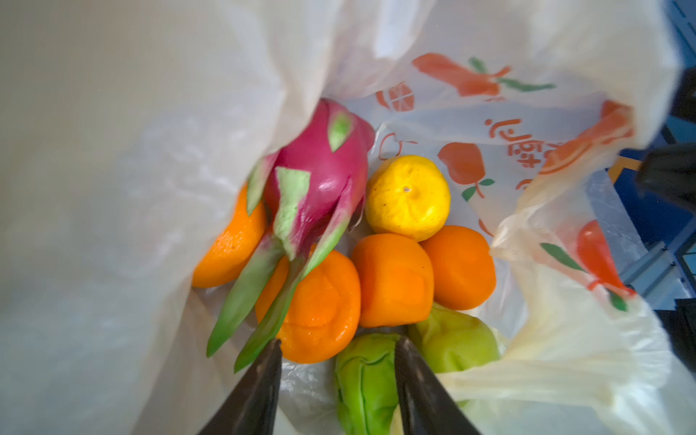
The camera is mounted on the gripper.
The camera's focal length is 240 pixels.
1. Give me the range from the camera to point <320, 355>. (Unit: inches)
6.1 in
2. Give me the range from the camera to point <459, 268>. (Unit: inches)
8.1 in
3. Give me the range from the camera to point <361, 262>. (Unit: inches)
7.1 in
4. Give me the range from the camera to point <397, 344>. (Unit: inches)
3.6 in
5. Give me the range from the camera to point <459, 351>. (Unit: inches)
6.9 in
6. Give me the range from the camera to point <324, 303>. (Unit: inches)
6.2 in
